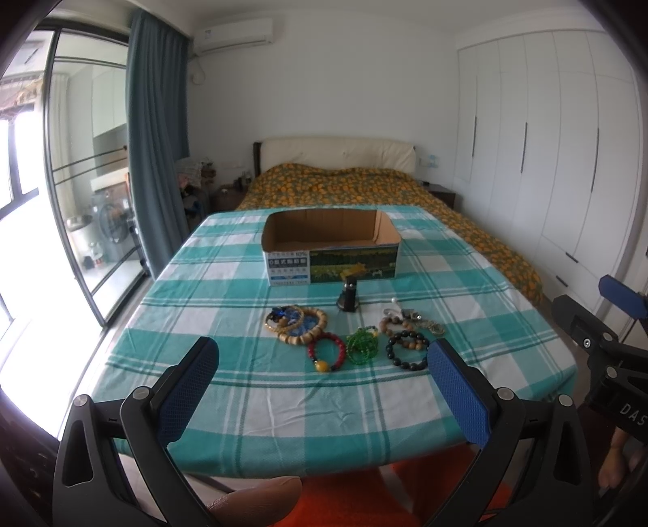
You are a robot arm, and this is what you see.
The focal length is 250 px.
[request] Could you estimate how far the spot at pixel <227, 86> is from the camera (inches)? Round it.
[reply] 80 in
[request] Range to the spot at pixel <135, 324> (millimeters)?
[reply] 390 mm
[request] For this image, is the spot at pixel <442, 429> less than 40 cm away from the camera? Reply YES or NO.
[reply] YES
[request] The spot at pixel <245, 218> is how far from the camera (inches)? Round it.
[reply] 34 in
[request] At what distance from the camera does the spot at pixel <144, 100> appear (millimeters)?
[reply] 1170 mm
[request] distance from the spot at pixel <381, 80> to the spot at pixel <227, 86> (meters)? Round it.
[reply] 1.68 m
